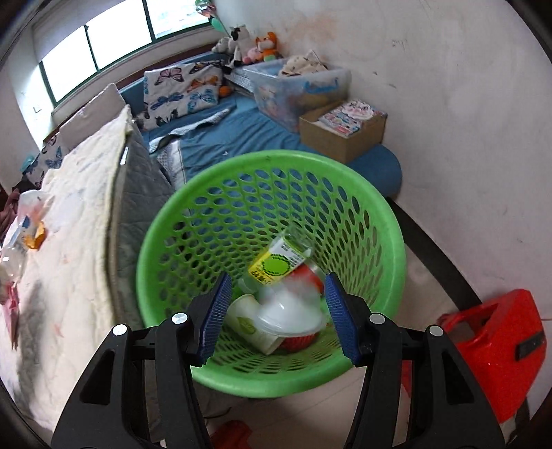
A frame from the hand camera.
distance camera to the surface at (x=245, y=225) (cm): 34
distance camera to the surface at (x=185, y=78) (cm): 111
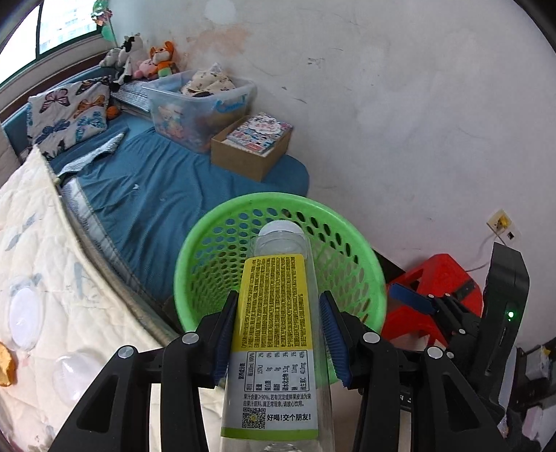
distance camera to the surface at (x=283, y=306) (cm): 10
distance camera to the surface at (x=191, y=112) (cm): 68
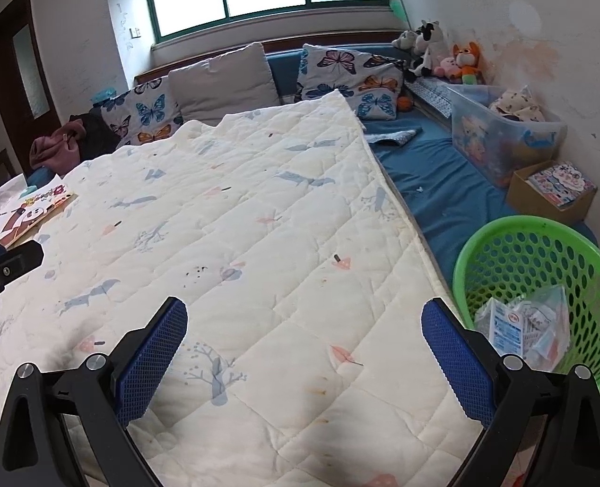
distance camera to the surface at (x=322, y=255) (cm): 28
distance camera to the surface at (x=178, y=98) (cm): 145
